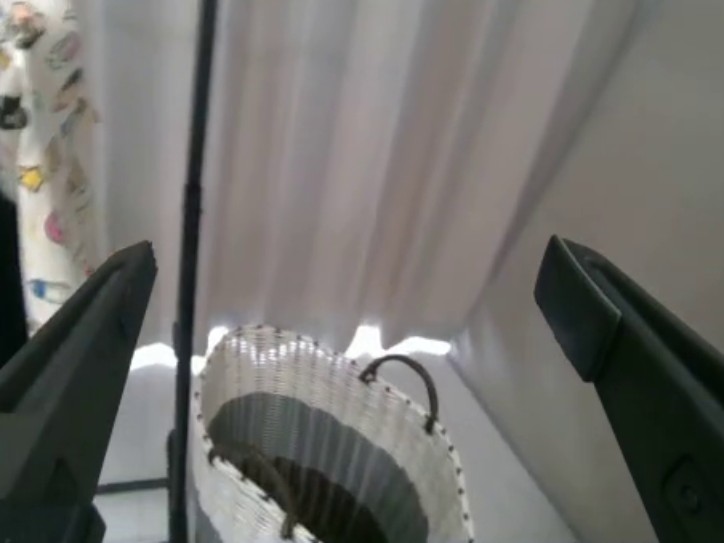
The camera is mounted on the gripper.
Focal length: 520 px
The spot at pixel (x=607, y=479) appears at a camera distance of 1.17 m.
In camera coordinates, the spot at pixel (x=540, y=426) has a depth of 1.36 m.
Of the spot at pixel (x=407, y=450) and the spot at pixel (x=385, y=52), the one in front from the camera's view is the spot at pixel (x=407, y=450).
Looking through the camera, the spot at pixel (x=284, y=242) is about 1.35 m away.
From the viewpoint of this photo, the spot at pixel (x=583, y=212) is 1.29 m away.
